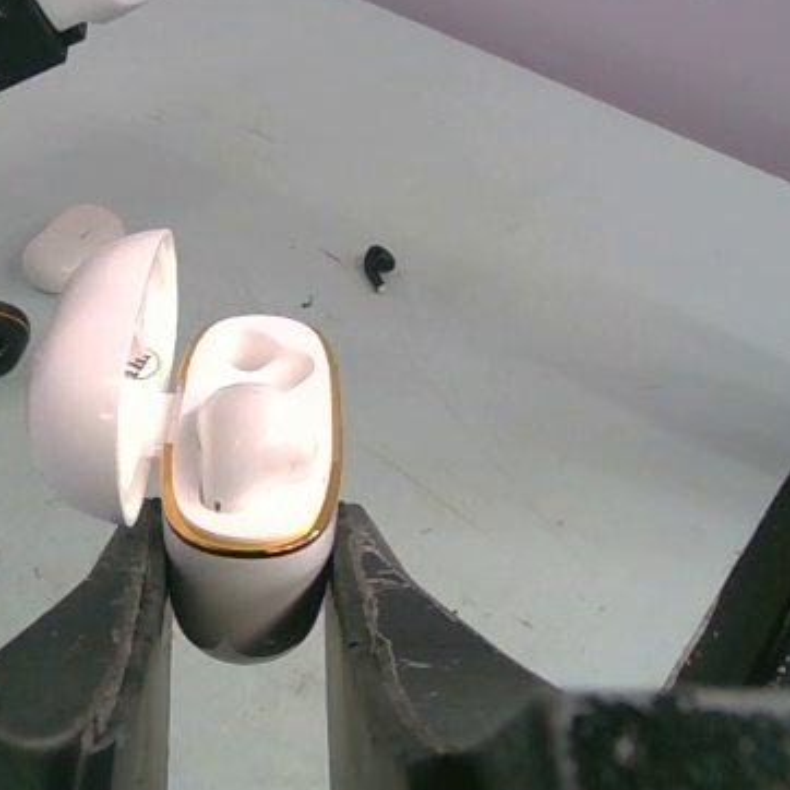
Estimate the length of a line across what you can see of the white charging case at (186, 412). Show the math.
Physical size ≈ 4.8 cm
Endpoints: (69, 283), (325, 564)
Size in the image = √((325 - 69)² + (564 - 283)²) = 380 px
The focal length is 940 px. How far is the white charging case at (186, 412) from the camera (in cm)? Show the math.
Distance from the camera = focal length × physical size / size in the image = 940 × 4.8 / 380 = 11.9 cm
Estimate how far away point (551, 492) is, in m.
0.441
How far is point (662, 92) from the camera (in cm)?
73.9
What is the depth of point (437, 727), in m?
0.064
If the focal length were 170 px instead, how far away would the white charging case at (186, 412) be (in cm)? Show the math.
Distance from the camera = focal length × physical size / size in the image = 170 × 4.8 / 380 = 2.1 cm
